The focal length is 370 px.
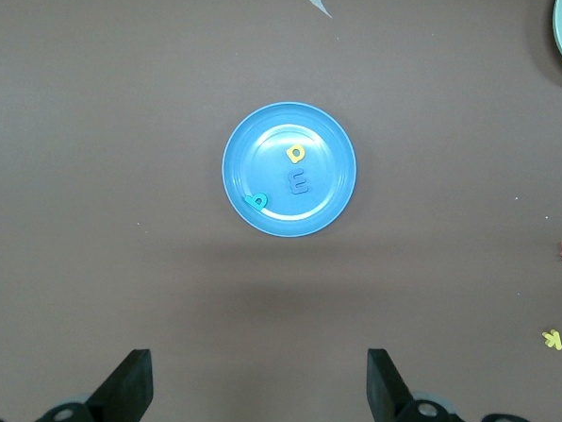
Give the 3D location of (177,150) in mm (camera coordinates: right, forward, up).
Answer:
(-159, 567, 93)

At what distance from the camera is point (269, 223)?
56.0 centimetres

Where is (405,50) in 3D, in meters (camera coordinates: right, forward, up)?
(0.182, 0.534, 0.234)

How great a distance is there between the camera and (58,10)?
1.792 ft

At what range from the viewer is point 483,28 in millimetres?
525

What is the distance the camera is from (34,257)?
0.599 m

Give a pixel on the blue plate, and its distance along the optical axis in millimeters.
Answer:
(262,140), 552 millimeters

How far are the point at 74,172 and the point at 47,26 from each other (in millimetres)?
216

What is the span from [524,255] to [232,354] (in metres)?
0.498

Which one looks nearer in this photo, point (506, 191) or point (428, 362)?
point (506, 191)

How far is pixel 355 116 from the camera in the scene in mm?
550

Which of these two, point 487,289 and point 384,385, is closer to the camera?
point 384,385

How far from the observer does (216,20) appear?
53.9 cm

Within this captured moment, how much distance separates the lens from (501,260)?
56.9 cm

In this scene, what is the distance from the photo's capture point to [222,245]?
23.00 inches

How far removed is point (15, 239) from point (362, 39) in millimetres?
632

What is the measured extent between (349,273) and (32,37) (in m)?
0.602

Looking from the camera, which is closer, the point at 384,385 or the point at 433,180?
the point at 384,385
